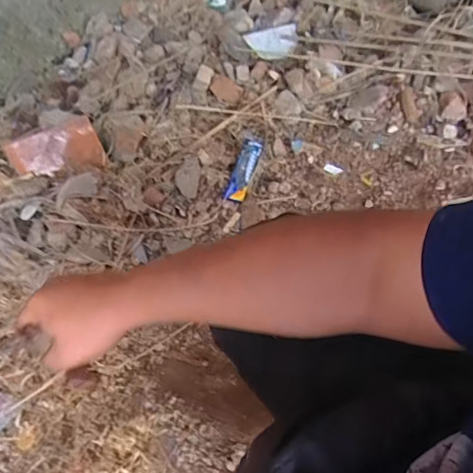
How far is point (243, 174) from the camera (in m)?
1.06
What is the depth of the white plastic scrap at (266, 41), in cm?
134.8
